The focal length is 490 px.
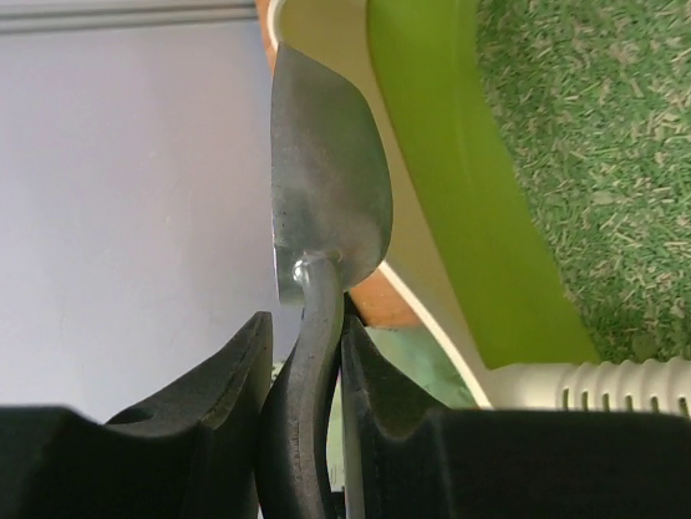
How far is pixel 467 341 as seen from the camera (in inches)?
11.12

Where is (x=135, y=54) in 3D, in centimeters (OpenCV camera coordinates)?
(-34.1, -33.3, 77.0)

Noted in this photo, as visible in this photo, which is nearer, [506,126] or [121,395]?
[506,126]

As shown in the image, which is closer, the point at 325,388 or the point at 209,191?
the point at 325,388

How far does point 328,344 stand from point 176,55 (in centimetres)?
81.2

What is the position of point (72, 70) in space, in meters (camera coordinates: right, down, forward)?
(-0.425, -0.295, 0.735)

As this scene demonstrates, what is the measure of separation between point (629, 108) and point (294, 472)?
260mm

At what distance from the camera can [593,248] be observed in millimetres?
301

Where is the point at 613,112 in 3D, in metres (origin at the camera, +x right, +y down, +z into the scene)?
(0.146, -0.080, 0.269)

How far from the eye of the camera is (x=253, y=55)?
2.766 ft

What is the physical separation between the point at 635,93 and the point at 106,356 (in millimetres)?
785

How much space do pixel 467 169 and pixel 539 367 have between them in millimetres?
146

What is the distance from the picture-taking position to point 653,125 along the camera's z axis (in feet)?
0.824

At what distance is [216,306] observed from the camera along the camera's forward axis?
0.836m

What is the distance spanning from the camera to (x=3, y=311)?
71.0 cm

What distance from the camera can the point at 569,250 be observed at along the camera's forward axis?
317mm

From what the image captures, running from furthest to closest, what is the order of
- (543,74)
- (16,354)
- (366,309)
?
(16,354)
(366,309)
(543,74)

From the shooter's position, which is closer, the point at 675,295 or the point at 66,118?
the point at 675,295

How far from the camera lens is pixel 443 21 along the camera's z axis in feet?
1.148

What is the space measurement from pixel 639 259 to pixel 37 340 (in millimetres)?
799

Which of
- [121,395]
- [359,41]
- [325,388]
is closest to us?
[325,388]

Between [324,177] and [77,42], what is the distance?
0.787 metres

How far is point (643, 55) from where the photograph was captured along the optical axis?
248 mm
